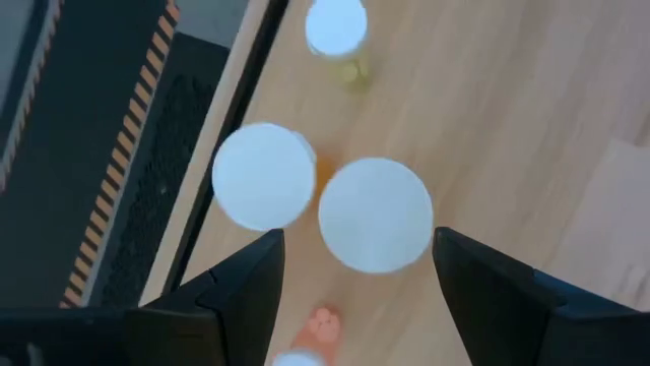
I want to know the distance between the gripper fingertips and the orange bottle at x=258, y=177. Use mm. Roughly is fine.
51mm
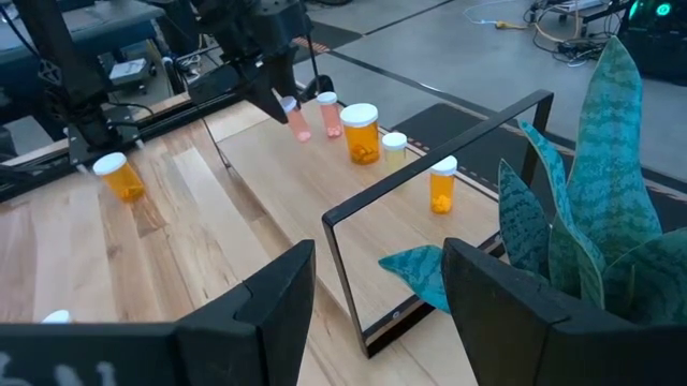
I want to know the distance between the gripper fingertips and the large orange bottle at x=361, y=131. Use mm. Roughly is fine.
318mm
